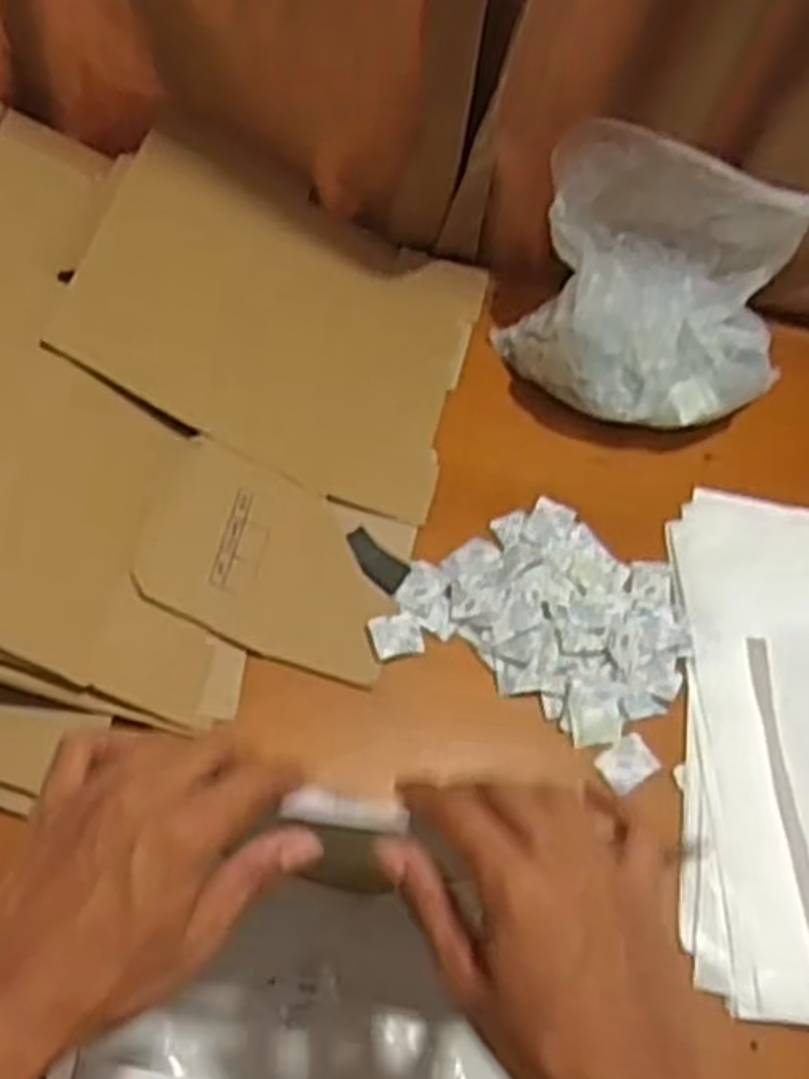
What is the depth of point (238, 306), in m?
0.82
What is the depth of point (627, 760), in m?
0.72
